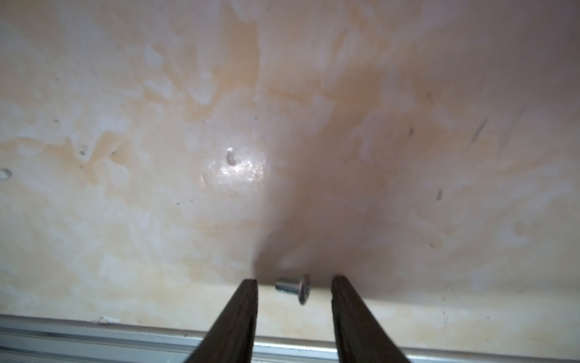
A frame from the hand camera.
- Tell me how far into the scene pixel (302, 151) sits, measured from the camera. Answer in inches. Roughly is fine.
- 3 in
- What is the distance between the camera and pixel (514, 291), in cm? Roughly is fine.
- 9 cm
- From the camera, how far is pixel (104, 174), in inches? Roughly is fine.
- 3 in
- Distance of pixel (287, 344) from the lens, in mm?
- 119 mm
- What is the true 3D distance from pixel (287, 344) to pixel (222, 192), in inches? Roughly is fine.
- 4 in
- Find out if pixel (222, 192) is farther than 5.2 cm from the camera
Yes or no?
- Yes
